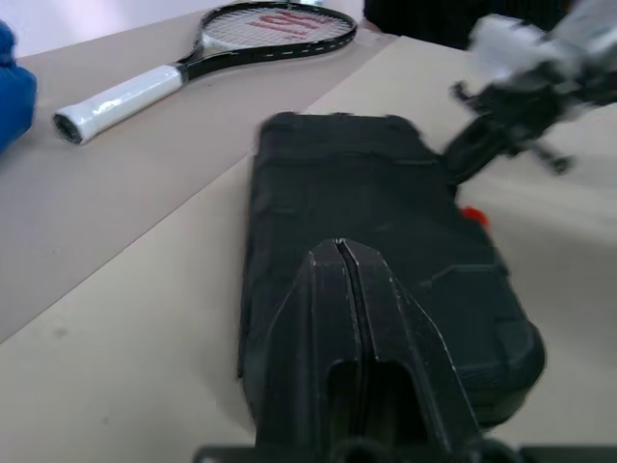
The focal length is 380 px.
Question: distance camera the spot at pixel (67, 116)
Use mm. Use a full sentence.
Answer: The spot at pixel (67, 116) appears at a camera distance of 331 millimetres.

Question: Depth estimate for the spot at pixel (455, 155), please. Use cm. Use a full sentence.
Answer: Along the camera's viewing axis, the spot at pixel (455, 155) is 29.5 centimetres out.

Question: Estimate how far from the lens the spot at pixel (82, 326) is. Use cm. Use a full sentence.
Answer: The range from the camera to the spot at pixel (82, 326) is 20.3 centimetres.

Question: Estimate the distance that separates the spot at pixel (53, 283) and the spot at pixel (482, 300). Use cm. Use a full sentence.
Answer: The estimated distance from the spot at pixel (482, 300) to the spot at pixel (53, 283) is 23.2 centimetres.

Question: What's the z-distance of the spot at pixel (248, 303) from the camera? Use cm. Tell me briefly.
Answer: The spot at pixel (248, 303) sits 17.9 centimetres from the camera.

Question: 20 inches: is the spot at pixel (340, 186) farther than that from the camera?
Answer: Nope

